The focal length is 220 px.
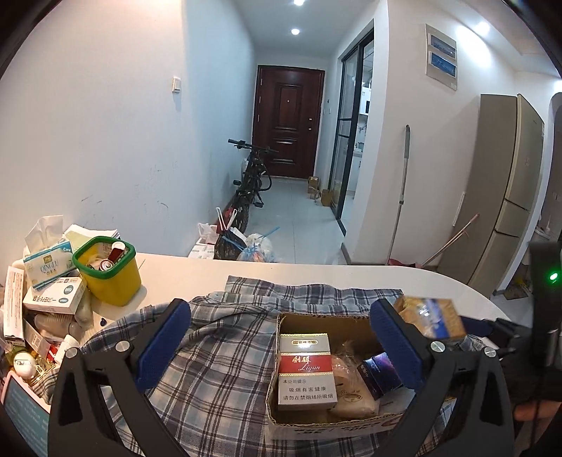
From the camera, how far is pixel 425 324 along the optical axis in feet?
0.503

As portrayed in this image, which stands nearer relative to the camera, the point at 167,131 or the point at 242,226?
the point at 167,131

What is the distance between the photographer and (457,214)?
140.4 centimetres

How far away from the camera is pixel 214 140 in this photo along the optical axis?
172.0cm

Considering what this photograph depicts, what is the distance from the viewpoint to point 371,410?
0.163 m

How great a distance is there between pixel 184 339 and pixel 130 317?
0.089m

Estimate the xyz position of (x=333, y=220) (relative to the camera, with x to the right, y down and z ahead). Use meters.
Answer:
(0.637, -0.202, 2.541)

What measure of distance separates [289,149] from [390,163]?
276.0cm

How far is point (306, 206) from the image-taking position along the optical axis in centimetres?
284.5

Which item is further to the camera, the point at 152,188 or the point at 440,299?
the point at 152,188

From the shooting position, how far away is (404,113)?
1099 millimetres

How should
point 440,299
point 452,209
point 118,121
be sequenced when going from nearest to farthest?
point 440,299, point 118,121, point 452,209

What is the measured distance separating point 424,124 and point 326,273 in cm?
141.9

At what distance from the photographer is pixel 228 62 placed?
5.121 ft

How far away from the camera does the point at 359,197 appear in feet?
5.208

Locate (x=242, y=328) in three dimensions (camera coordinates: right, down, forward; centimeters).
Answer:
(-6.0, 14.2, 31.3)

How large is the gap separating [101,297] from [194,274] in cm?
20.8
